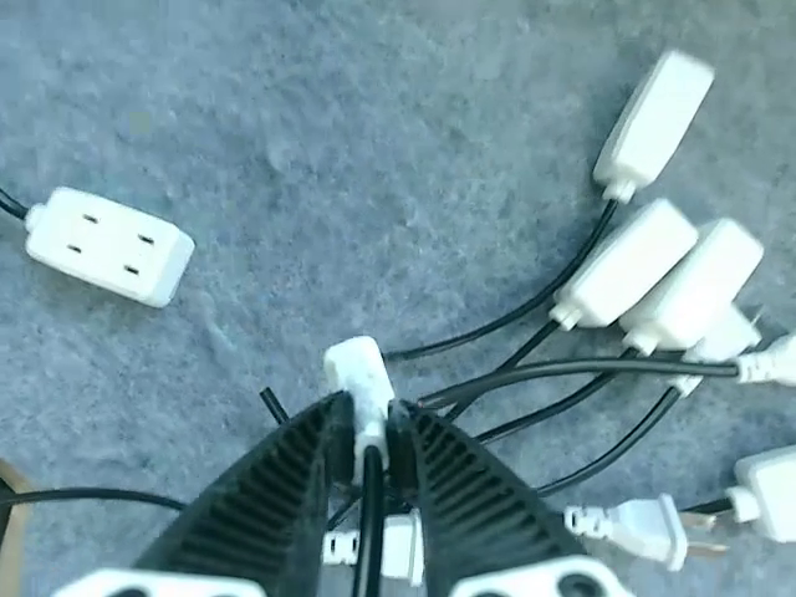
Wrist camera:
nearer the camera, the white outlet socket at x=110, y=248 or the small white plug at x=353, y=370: small white plug
